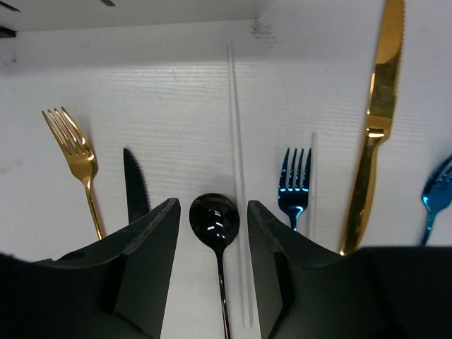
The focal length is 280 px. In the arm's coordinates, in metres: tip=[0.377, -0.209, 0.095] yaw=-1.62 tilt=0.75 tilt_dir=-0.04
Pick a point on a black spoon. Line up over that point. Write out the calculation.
Black spoon: at (214, 215)
Spot straight below the gripper: (217, 183)
Gap right in the picture ≈ -0.001 m
Gap up in the picture ≈ -0.020 m
Picture right, in the arm's axes = (cos(yaw), sin(yaw)) = (cos(-1.62), sin(-1.62)) = (-0.049, -0.999)
Picture up, in the arm's axes = (-sin(yaw), cos(yaw)) = (0.999, -0.049)
Move = gap right × picture right + gap up × picture up = -0.001 × (-0.049, -0.999) + (-0.020) × (0.999, -0.049) = (-0.020, 0.002) m
New position = tip + move = (0.377, -0.209) + (-0.020, 0.002) = (0.357, -0.207) m
Length of the move = √((-0.020)² + 0.002²) = 0.02010 m
Lined up before moving (within 0.02 m)? 0.02010 ≥ 0.02, so no
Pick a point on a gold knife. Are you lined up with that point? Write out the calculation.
Gold knife: at (383, 81)
Spot straight below the gripper: (217, 183)
Gap right in the picture ≈ 0.121 m
Gap up in the picture ≈ 0.077 m
Picture right, in the arm's axes = (cos(yaw), sin(yaw)) = (cos(-1.62), sin(-1.62)) = (-0.049, -0.999)
Picture up, in the arm's axes = (-sin(yaw), cos(yaw)) = (0.999, -0.049)
Move = gap right × picture right + gap up × picture up = 0.121 × (-0.049, -0.999) + 0.077 × (0.999, -0.049) = (0.071, -0.125) m
New position = tip + move = (0.377, -0.209) + (0.071, -0.125) = (0.448, -0.334) m
Length of the move = √(0.071² + (-0.125)²) = 0.144 m
Lined up (within 0.02 m)? 0.144 ≥ 0.02, so no
